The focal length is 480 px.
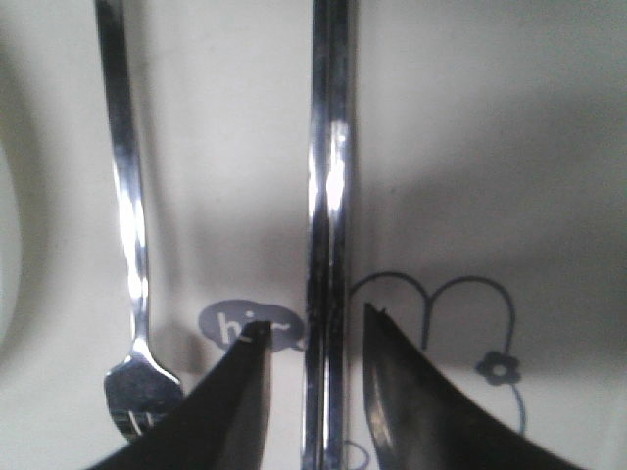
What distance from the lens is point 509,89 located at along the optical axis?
114 mm

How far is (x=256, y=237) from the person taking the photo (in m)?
0.134

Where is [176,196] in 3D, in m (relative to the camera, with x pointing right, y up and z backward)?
(-0.037, 0.008, -0.134)

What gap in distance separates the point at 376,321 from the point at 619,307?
0.068 meters

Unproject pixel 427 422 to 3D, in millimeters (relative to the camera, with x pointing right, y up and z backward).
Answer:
(17, -29, -72)

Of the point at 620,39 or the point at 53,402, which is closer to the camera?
the point at 620,39

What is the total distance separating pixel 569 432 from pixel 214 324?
0.107 m

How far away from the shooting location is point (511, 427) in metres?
0.141

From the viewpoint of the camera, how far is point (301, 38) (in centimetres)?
11.7

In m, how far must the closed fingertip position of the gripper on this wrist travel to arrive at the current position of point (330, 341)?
0.020

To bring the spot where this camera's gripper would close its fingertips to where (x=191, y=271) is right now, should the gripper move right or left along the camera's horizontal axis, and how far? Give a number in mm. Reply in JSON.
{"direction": "left", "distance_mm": 37}

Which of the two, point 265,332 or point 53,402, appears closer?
point 265,332

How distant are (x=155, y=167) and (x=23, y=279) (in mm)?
58

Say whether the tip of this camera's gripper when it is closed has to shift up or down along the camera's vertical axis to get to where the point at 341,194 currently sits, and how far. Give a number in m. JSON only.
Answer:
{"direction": "up", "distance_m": 0.040}

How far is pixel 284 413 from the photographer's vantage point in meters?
0.151

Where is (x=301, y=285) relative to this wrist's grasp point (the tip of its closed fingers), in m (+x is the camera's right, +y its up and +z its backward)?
(-0.006, 0.014, -0.020)

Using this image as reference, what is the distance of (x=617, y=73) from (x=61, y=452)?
200mm

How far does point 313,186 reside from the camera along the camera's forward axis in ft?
0.415

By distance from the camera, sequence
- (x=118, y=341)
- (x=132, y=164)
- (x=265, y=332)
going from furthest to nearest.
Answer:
(x=118, y=341) > (x=132, y=164) > (x=265, y=332)

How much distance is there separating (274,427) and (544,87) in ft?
0.403

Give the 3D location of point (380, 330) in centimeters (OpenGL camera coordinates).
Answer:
(1.5, -2.3, -10.3)

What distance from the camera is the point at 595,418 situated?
137 millimetres

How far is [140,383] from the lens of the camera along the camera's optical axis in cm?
13.7

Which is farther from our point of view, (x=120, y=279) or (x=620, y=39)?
(x=120, y=279)

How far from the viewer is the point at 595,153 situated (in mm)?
116

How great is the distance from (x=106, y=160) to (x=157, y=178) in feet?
0.049

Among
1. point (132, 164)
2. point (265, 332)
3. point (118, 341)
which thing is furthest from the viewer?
point (118, 341)
